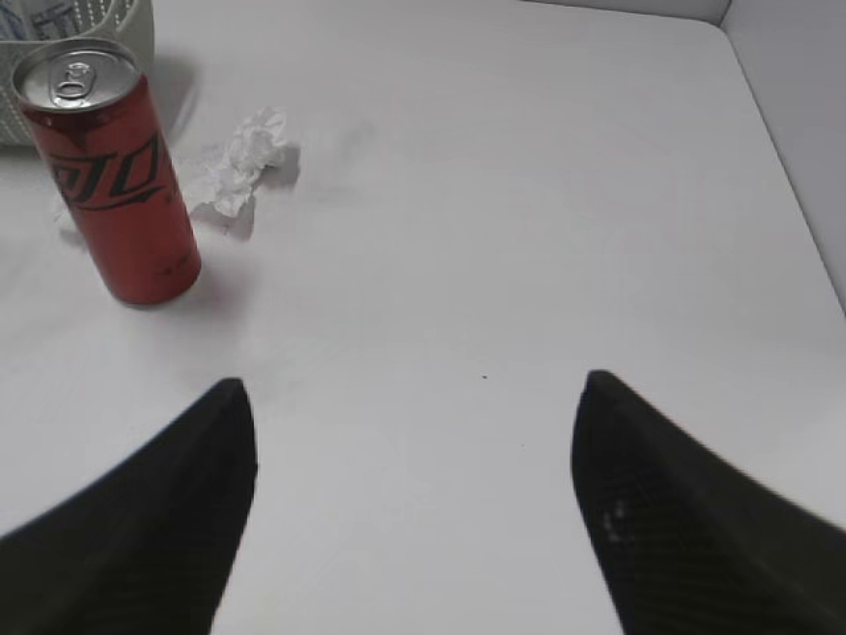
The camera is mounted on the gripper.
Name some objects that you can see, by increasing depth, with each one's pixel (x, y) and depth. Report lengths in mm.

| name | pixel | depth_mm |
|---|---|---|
| red soda can | [87, 106] | 277 |
| crumpled white tissue | [259, 143] | 433 |

